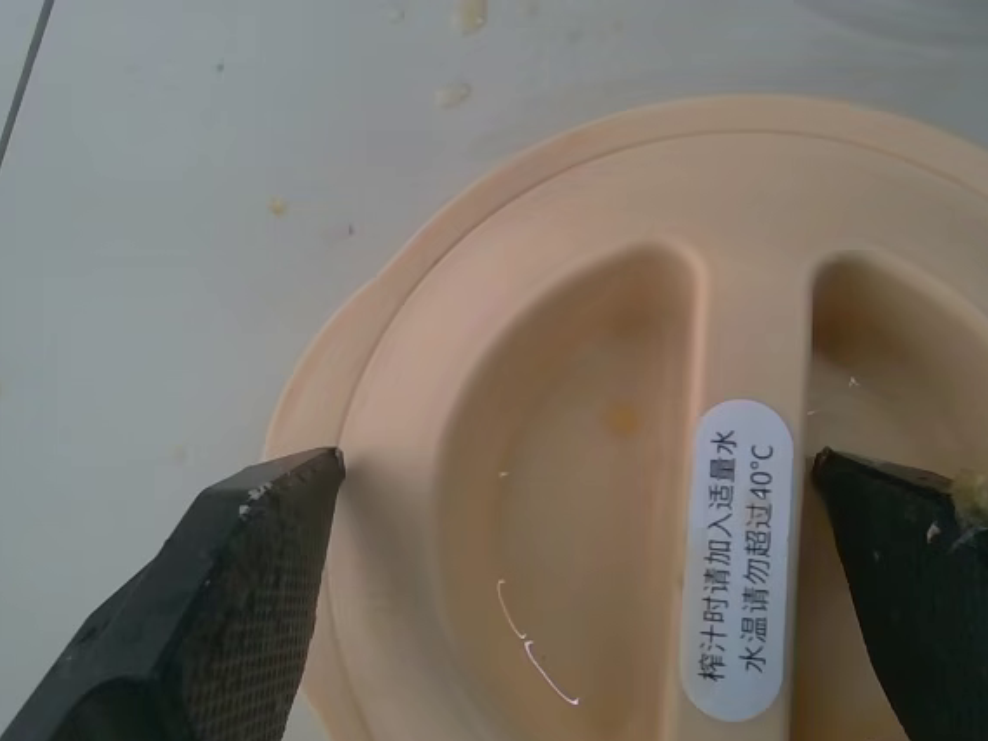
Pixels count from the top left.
Q1. Starting at the cream round plastic lid in the picture, would you move down or up to reach the white label?
A1. down

Q2. Is the white label wider than a width of 1 in?
A2. no

Q3. Picture the camera frozen in place: which way must the white label move to reach the horizontal centre of the image?
A3. left

